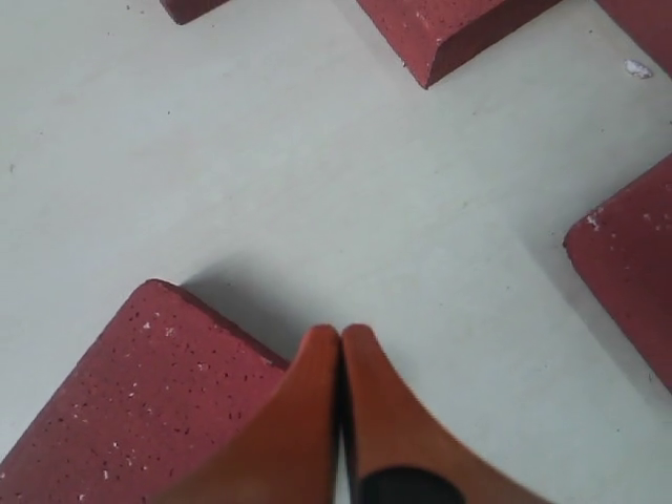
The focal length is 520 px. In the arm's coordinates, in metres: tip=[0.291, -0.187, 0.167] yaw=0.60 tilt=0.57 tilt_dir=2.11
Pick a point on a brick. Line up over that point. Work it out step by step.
Brick: at (171, 380)
Spot straight below the gripper: (324, 351)
Gap right in the image ≈ -0.073 m
Gap up in the image ≈ -0.013 m
Image right, in the arm's axes = (cos(yaw), sin(yaw)) = (cos(0.60), sin(0.60)) = (0.825, 0.565)
Image up, in the arm's axes = (-sin(yaw), cos(yaw)) = (-0.565, 0.825)
Move = gap right × image right + gap up × image up = -0.073 × (0.825, 0.565) + (-0.013) × (-0.565, 0.825) = (-0.053, -0.052) m
Target = tip + move = (0.291, -0.187) + (-0.053, -0.052) = (0.238, -0.239) m
Distance to move = √((-0.053)² + (-0.052)²) = 0.074 m
Already lined up (within 0.02 m)? 0.074 ≥ 0.02, so no
